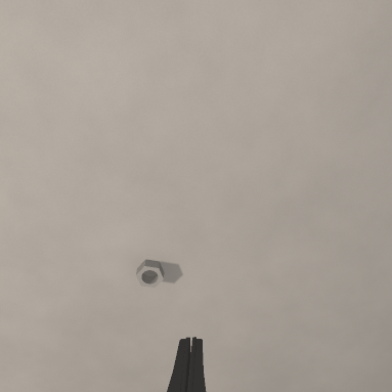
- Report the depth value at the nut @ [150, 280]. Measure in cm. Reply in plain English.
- Somewhere near 25.7 centimetres.
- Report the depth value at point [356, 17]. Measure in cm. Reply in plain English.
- Somewhere near 20.1 centimetres.
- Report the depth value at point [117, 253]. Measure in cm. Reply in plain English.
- Somewhere near 25.2 centimetres.
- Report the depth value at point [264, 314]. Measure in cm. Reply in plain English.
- Somewhere near 27.8 centimetres.
